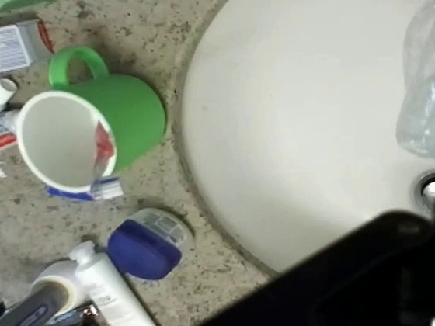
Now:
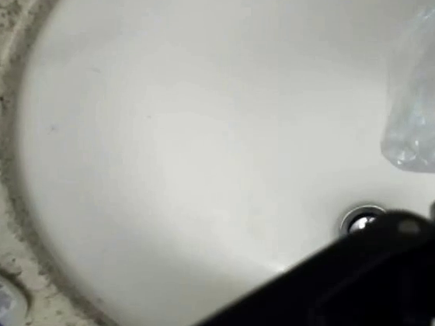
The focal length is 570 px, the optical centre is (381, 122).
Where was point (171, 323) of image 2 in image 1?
[286, 255]
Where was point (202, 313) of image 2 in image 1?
[310, 251]
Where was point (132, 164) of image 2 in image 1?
[263, 140]
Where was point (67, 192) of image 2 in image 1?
[217, 158]
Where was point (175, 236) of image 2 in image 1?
[292, 194]
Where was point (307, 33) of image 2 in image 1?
[398, 49]
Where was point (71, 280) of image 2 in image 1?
[219, 221]
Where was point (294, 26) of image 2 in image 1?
[388, 43]
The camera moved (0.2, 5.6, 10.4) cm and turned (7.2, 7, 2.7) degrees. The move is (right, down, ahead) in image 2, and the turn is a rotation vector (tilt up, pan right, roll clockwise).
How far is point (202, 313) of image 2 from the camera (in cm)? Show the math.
Same point in image 1: (310, 251)
Lens distortion: small
Corrected for the turn = (310, 251) rotated by (-7.2, -7, -2.7) degrees = (242, 338)
Shift in x = 242 - 202 = 40 px
Pixels from centre = 242 - 381 = -139 px
Depth = (focal length · move right - pixels from centre · move ahead) / shift = (570 · 0.2 - (-139) · 10.4) / 40 = (114 - (-1445.6)) / 40 = 1559.6 / 40 = 39.0 cm
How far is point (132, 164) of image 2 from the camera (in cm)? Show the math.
Same point in image 1: (263, 140)
Lens distortion: small
Corrected for the turn = (263, 140) rotated by (-7.2, -7, -2.7) degrees = (189, 222)
Shift in y = 222 - 164 = 58 px
Pixels from centre = 222 - 122 = 100 px
Depth = (focal length · move down - pixels from centre · move ahead) / shift = (570 · 5.6 - 100 · 10.4) / 58 = (3192 - 1040) / 58 = 2152 / 58 = 37.1 cm
